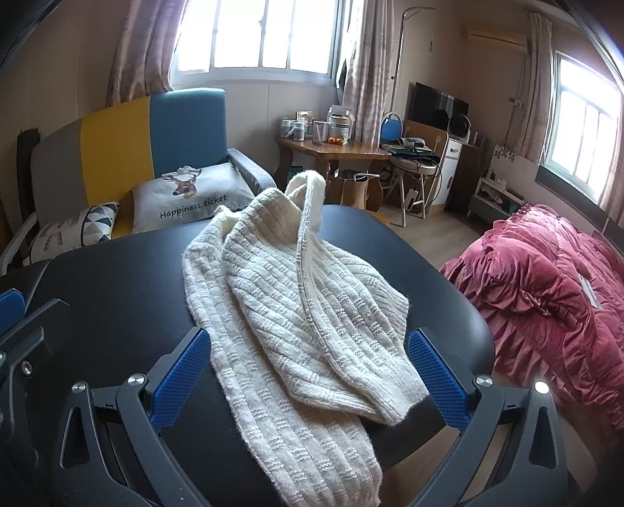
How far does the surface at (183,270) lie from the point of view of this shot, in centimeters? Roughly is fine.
About 36 centimeters
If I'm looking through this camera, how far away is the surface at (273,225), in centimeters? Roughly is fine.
About 39 centimeters
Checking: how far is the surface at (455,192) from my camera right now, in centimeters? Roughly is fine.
About 201 centimeters
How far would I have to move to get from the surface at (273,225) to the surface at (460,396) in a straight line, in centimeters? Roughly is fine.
About 37 centimeters
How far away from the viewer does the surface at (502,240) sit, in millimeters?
About 619 millimeters
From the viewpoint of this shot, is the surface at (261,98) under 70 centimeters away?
No
